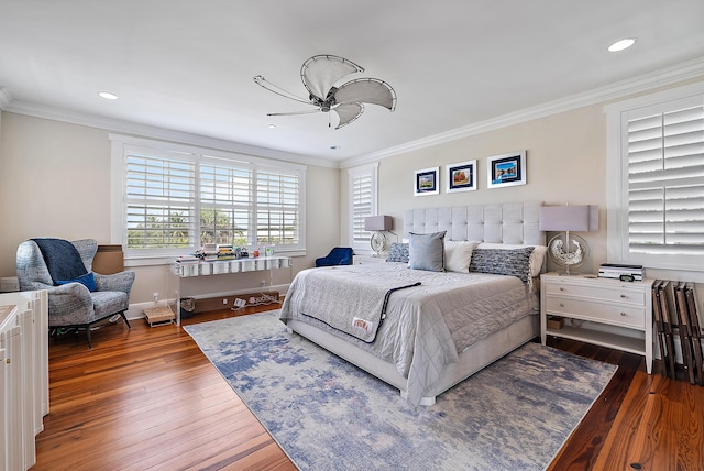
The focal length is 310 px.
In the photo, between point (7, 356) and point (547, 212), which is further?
point (547, 212)

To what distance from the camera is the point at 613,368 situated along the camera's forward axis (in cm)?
257

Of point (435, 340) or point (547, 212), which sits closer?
point (435, 340)

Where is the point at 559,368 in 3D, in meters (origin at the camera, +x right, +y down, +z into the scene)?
(1.71, 1.09, 2.57)

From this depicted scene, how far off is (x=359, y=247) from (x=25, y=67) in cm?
454

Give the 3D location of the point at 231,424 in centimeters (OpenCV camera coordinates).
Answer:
(-72, 113, 186)

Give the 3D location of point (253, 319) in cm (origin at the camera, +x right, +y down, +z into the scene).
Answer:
(-125, 107, 396)

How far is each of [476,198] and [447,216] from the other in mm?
437

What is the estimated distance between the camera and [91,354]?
287 cm

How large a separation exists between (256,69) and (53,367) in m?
3.02

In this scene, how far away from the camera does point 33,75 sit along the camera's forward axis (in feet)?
9.09

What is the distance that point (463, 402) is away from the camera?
2.07m

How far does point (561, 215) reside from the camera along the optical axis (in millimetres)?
2998

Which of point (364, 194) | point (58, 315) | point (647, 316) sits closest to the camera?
point (647, 316)

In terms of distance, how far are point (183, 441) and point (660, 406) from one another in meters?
2.93

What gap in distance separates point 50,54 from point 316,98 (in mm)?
2096

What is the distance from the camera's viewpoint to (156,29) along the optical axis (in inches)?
83.6

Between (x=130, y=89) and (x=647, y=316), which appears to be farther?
(x=130, y=89)

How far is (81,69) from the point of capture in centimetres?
267

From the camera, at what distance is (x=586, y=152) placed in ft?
10.4

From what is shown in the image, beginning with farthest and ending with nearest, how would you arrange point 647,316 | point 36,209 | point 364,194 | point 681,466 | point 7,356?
point 364,194 > point 36,209 > point 647,316 > point 681,466 > point 7,356

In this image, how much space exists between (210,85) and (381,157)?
3.01m

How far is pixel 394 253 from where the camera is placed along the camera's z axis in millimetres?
4312
